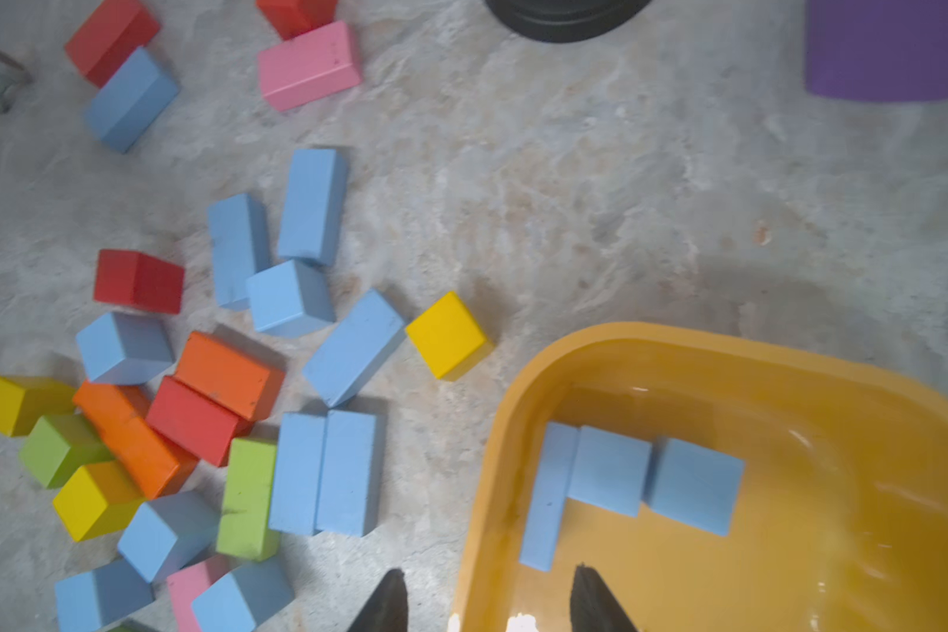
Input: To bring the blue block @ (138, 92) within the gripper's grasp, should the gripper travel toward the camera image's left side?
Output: yes
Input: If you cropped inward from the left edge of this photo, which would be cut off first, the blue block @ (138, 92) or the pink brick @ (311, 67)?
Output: the blue block
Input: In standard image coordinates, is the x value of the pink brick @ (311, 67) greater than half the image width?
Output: no
